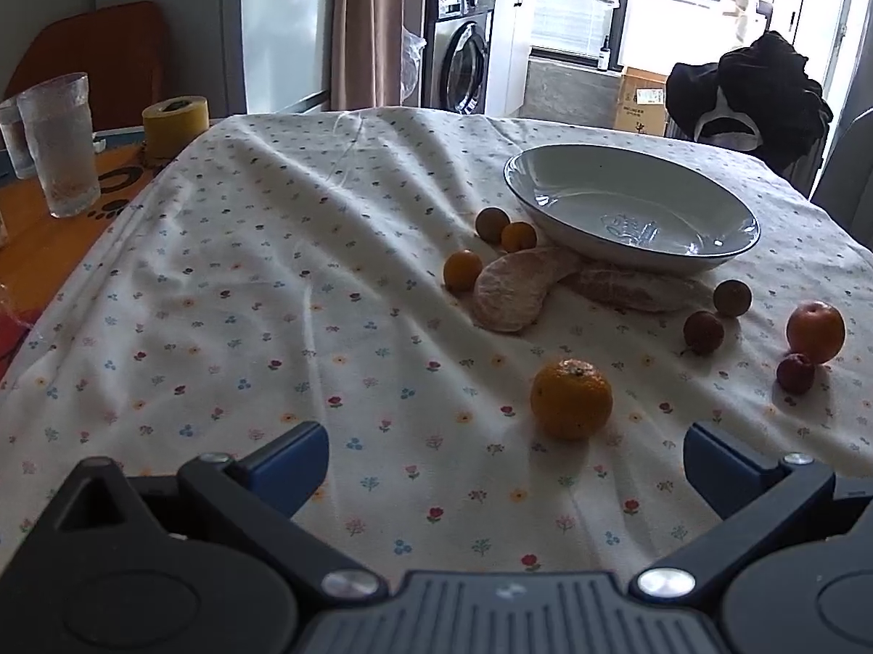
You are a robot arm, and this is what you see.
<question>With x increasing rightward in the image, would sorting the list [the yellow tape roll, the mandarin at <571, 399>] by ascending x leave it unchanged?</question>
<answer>yes</answer>
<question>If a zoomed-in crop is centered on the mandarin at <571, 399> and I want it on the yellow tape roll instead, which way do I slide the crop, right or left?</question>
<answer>left</answer>
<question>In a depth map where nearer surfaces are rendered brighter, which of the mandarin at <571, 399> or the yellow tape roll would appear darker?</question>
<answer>the yellow tape roll</answer>
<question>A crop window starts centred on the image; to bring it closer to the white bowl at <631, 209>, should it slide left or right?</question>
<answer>right</answer>
